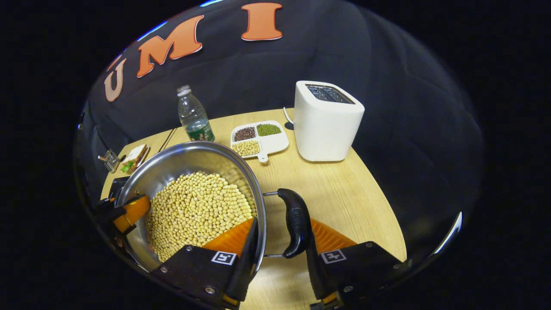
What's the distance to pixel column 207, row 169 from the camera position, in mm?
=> Maybe 213 mm.
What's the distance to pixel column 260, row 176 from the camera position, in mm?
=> Maybe 333 mm.
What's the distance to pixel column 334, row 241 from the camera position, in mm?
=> Maybe 82 mm.
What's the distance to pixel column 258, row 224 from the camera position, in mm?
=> Maybe 116 mm.
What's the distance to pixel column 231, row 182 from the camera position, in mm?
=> Maybe 204 mm.
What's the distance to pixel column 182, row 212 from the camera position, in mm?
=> Maybe 173 mm.
